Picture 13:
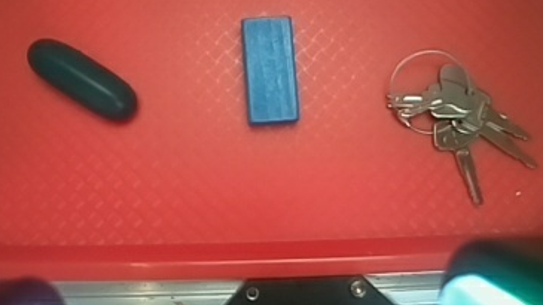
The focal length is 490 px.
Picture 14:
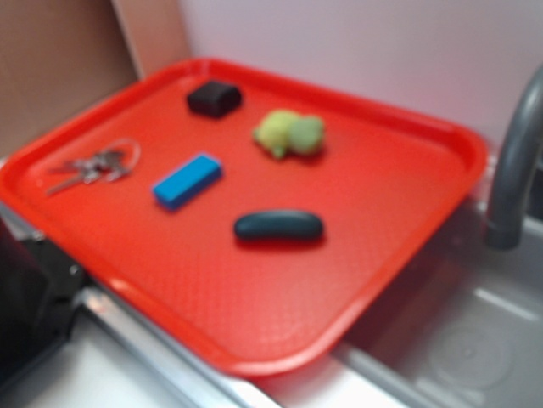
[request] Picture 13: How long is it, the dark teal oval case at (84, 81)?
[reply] 0.073 m
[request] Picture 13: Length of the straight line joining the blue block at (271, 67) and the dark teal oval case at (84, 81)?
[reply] 0.108 m
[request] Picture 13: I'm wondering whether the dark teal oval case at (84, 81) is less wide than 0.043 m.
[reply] yes
